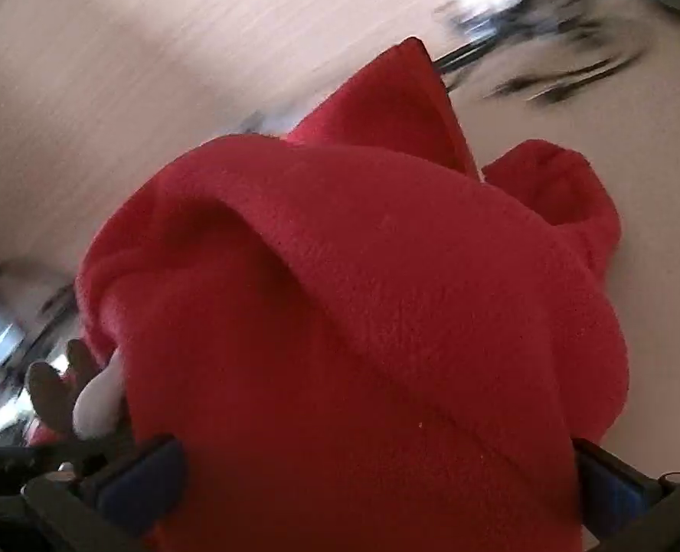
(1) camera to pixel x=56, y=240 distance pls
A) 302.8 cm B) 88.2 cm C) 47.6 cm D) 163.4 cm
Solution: C) 47.6 cm
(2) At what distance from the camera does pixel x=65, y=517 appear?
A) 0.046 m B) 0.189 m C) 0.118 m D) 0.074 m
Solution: D) 0.074 m
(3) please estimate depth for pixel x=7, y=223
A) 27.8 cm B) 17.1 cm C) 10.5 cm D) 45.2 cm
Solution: D) 45.2 cm
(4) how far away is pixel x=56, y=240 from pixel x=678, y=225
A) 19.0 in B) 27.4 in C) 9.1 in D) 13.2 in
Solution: A) 19.0 in
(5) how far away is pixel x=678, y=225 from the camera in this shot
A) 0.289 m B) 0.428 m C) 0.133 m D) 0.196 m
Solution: D) 0.196 m
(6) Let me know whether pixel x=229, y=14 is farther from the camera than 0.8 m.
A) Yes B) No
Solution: B) No
